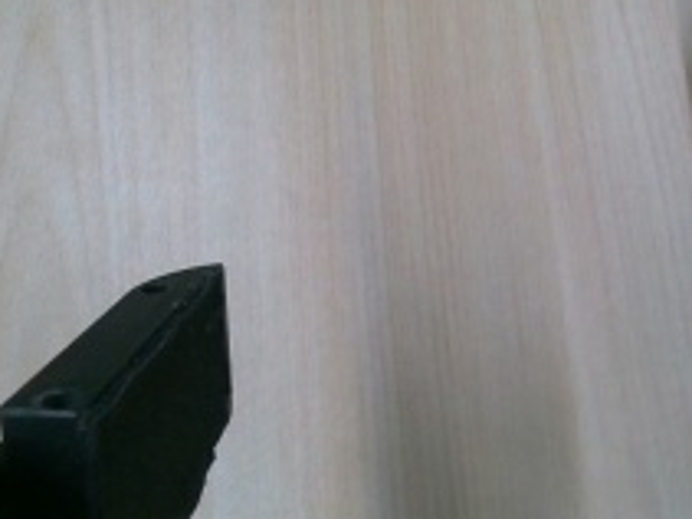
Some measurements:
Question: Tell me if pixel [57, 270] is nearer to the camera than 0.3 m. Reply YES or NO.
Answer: YES

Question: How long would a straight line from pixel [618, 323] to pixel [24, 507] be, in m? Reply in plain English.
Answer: It's about 0.121 m.

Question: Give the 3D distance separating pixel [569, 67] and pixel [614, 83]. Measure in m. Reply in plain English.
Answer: I'd say 0.011 m.

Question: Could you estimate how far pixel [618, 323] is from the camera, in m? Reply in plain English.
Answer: Depth: 0.151 m.

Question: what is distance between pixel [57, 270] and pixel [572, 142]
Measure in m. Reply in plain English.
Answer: Around 0.119 m.

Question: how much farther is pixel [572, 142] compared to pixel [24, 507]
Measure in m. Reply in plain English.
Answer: 0.091 m behind.

